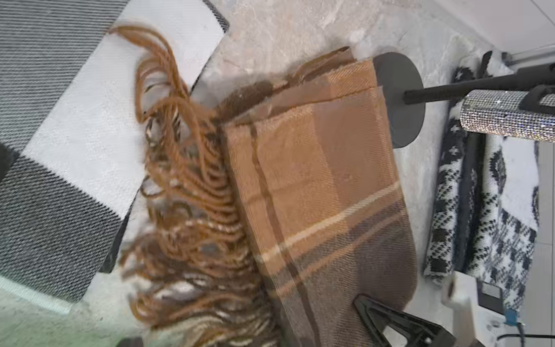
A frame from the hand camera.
### camera to point <164, 77> distance pls
around 23.7 centimeters

### I want to know how far the brown fringe near <197, 248> is from point <199, 255>.
around 0.6 centimeters

### Need to know the nearer one: point <199, 255> or point <3, 343>.
point <3, 343>

### Is the gap between the camera and the brown fringe near <197, 248> smaller than 50 centimeters? True or false?
true

